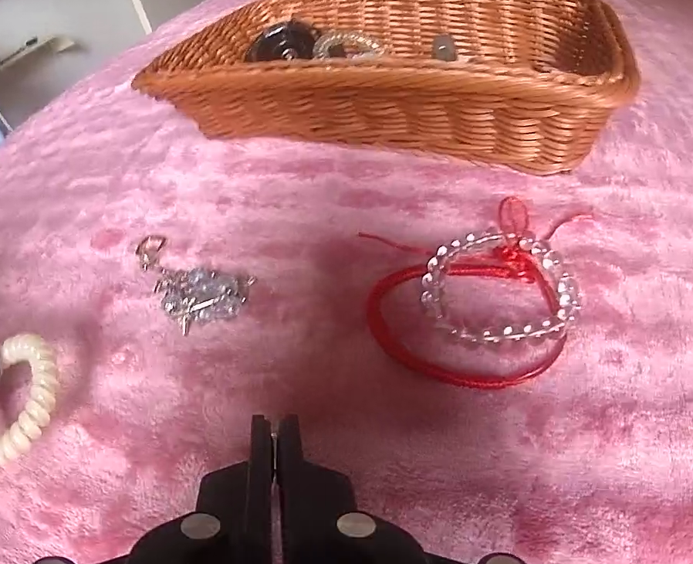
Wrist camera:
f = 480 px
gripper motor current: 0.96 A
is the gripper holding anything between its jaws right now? no, the gripper's jaws are closed with nothing between them.
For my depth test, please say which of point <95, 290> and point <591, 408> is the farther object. point <95, 290>
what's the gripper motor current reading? 0.96 A
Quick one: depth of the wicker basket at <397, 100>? 21.4 cm
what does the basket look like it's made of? woven wicker or rattan
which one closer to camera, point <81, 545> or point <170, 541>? point <170, 541>
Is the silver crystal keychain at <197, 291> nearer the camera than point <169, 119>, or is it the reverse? the silver crystal keychain at <197, 291>
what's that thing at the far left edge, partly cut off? a cream-colored coiled ring, like a spiral hair tie
